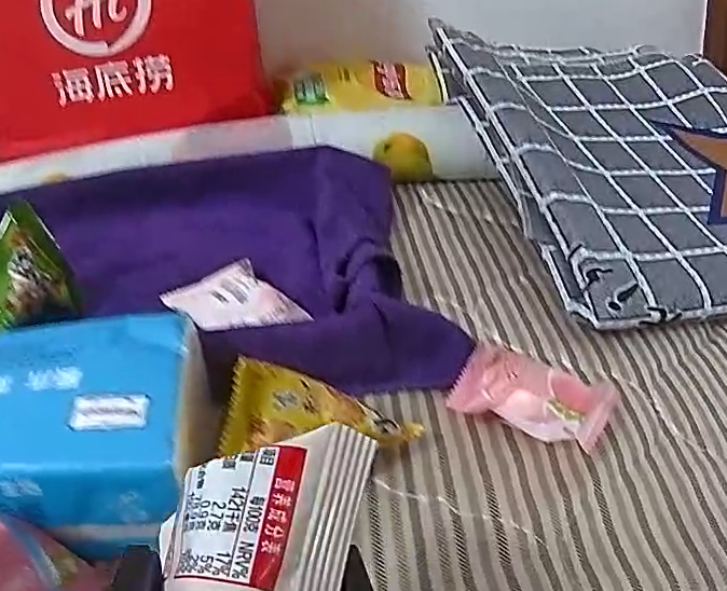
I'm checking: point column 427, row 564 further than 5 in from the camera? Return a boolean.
True
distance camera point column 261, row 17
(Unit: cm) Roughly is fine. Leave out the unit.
56
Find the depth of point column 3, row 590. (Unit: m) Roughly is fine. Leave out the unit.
0.16
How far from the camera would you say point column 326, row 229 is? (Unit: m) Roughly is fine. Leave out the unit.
0.38
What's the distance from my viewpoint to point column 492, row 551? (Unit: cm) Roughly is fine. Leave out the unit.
24
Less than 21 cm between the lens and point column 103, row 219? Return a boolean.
False
